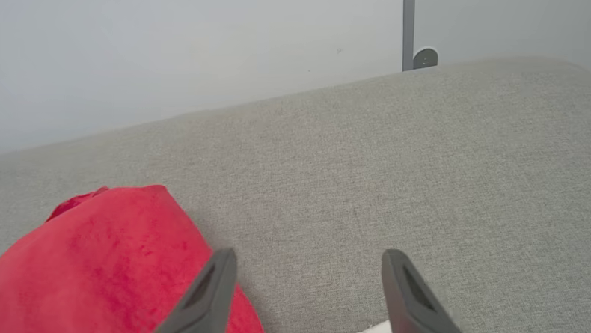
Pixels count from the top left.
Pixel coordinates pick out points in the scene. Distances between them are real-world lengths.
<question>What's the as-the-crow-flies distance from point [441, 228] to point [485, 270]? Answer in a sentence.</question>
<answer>The segment joining point [441, 228] and point [485, 270] has a length of 40mm.</answer>
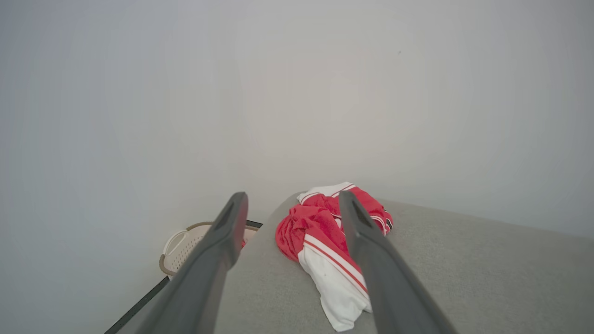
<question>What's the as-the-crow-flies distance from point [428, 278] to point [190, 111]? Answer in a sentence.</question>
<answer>The segment joining point [428, 278] and point [190, 111] has a length of 793mm.</answer>
